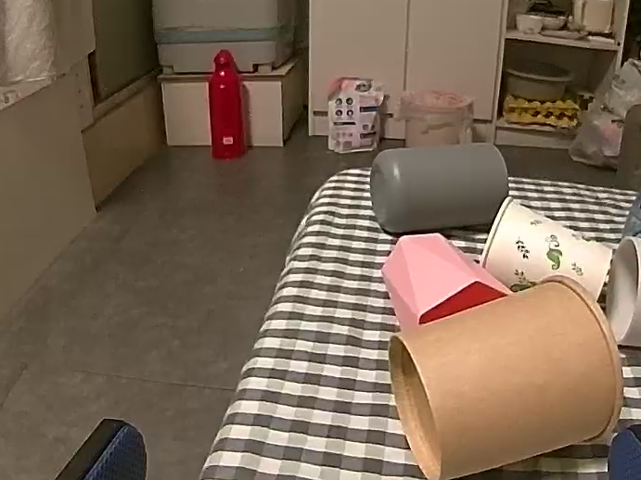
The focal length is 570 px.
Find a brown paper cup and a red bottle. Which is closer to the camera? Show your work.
Brown paper cup: at (501, 382), depth ≈ 22.8 cm
Red bottle: at (223, 89), depth ≈ 184.2 cm
Comparison: 22.8 < 184.2
Closer to the camera: brown paper cup
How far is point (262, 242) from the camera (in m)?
1.46
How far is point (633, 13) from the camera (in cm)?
191.9
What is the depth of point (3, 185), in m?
1.10
